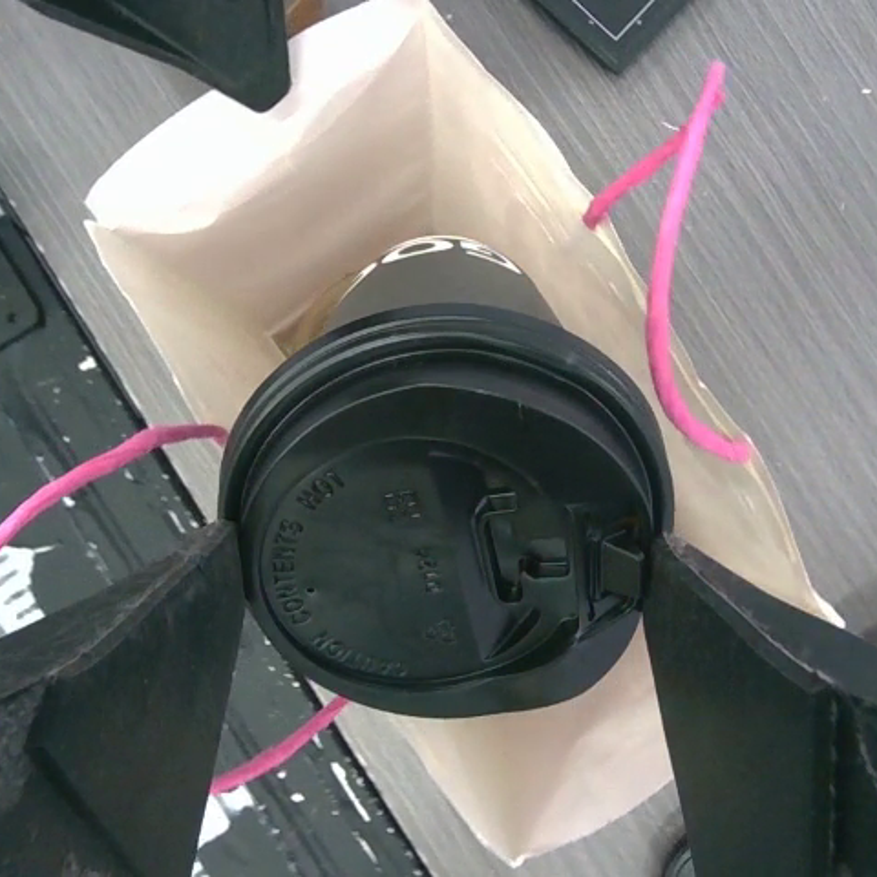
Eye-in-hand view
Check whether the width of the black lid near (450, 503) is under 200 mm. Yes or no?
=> yes
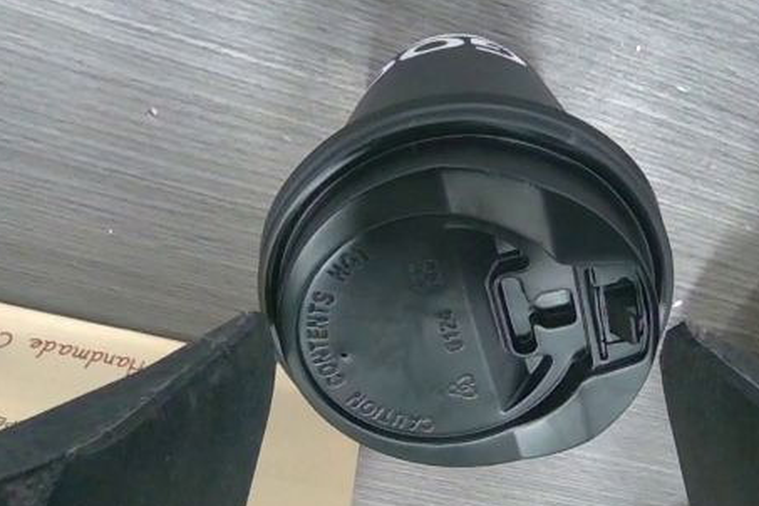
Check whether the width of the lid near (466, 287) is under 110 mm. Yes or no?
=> yes
